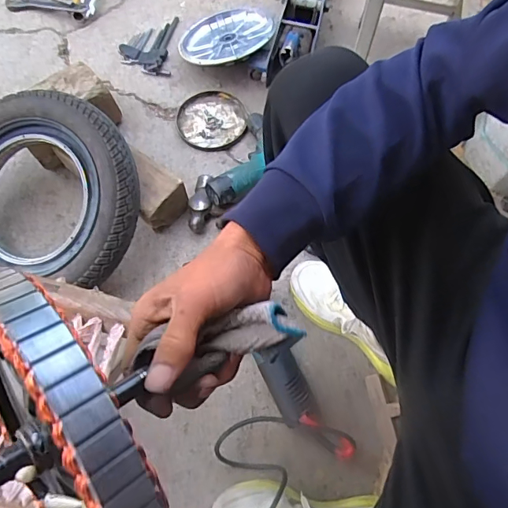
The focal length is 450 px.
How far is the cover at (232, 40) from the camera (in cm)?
97.7
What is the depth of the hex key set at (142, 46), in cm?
101.7
